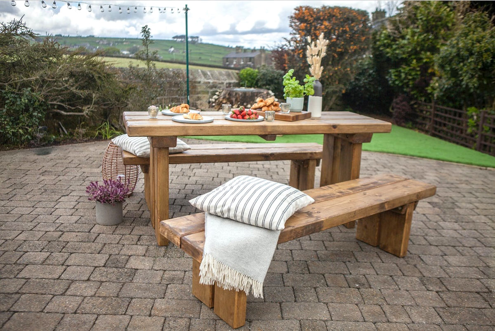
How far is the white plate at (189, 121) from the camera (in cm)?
366.2
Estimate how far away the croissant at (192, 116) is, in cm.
368.4
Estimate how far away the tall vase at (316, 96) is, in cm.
435.2
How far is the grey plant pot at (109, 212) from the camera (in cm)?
402.3
